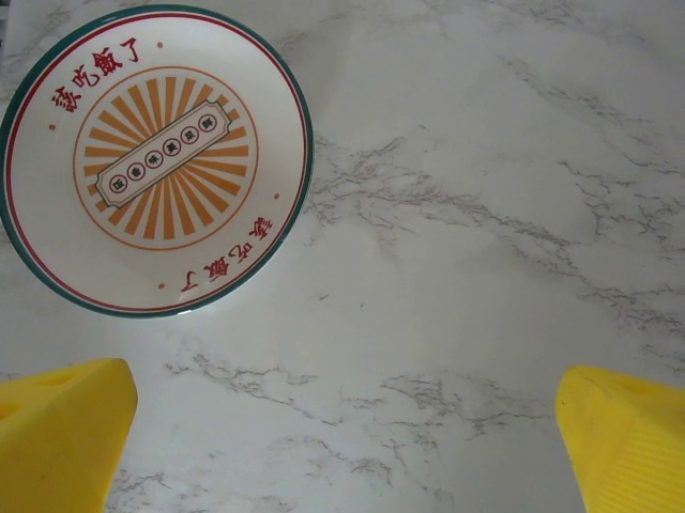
**From the camera, how far is the point at (x=320, y=144)? In cm, please. Leave out the unit.**
28.2

**How far away from the viewer does the point at (x=551, y=249) sit? In cm, please. Leave out the unit.**
26.6

**I want to know how far the point at (x=134, y=466) is from the camera. In cm, please. Leave out the unit.**
26.3

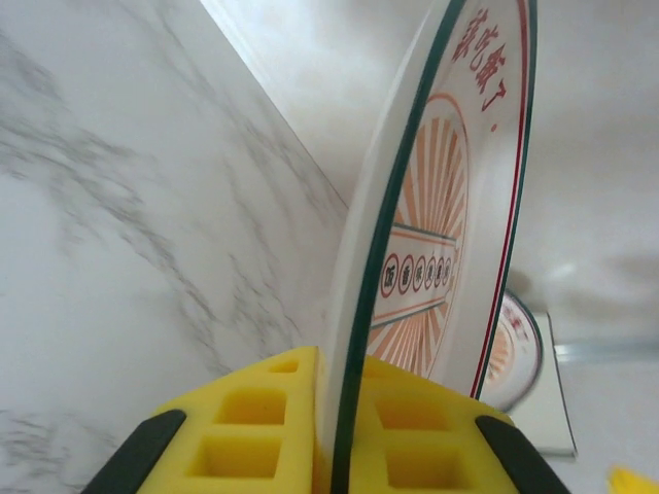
**From the camera, how far is the point at (x=135, y=345)? In cm, please. Leave out the unit.**
23.4

**How far away from the viewer does the point at (x=96, y=356) sit? In cm, please. Leave out the unit.**
21.2

**I want to know how far the point at (x=494, y=59) is from the camera. In cm, please. Leave out the unit.**
13.6

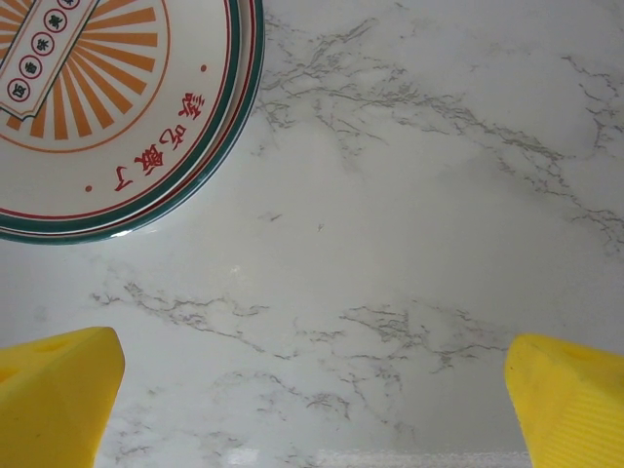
**From the camera, how far is the point at (x=37, y=214)? In cm, please. Leave out the unit.**
18.1

**How far away from the viewer does the point at (x=526, y=347) sit? In cm, please. Leave out the unit.**
8.6

**I want to know how far the point at (x=542, y=116) is from the camera. In cm, please. Leave out the unit.**
20.6

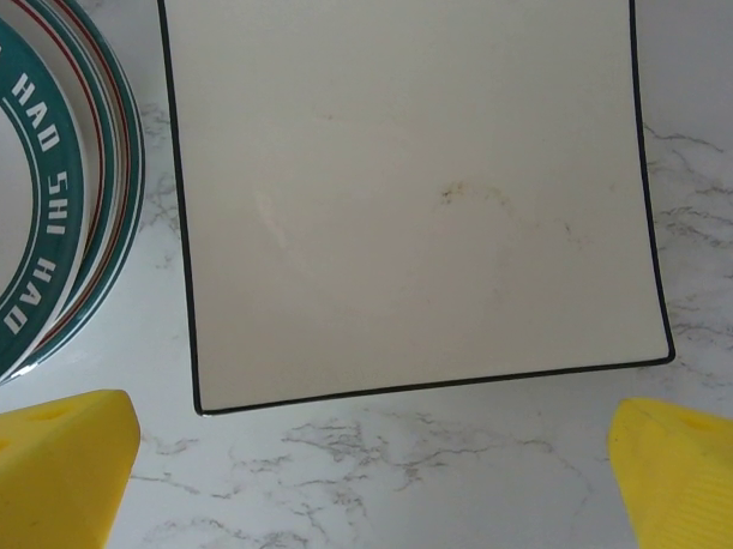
**From the camera, how far is the point at (x=217, y=138)? In cm, please. Leave out the unit.**
22.4

**How far away from the viewer does the point at (x=284, y=96) sit? In cm, please. Leave out the unit.**
22.6

**I want to know how far the point at (x=575, y=200) is from the camera. In cm, please. Leave out the unit.**
23.3

